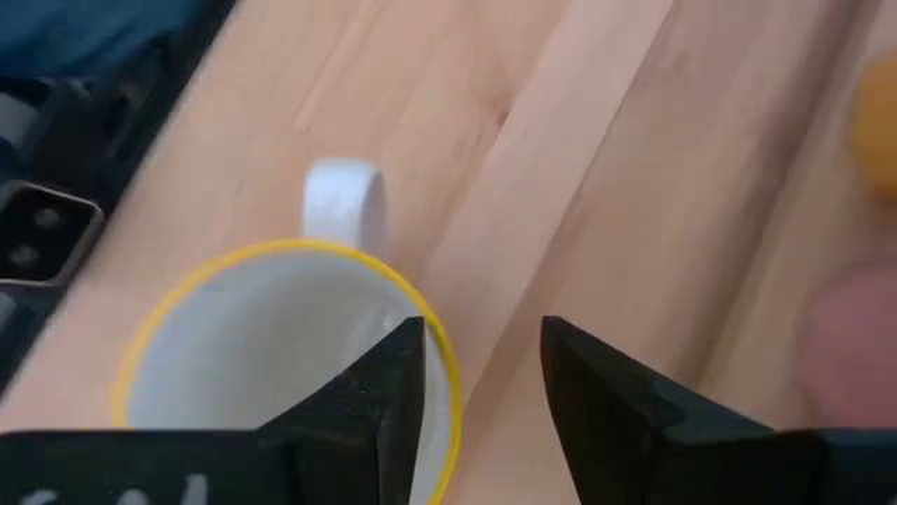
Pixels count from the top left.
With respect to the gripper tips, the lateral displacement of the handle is 3.7 cm to the left.
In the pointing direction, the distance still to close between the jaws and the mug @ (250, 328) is 1.2 cm.
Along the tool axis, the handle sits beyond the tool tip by 2.3 cm.
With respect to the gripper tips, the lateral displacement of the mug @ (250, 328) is 6.3 cm to the left.
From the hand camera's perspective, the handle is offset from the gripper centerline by 2.7 cm up.
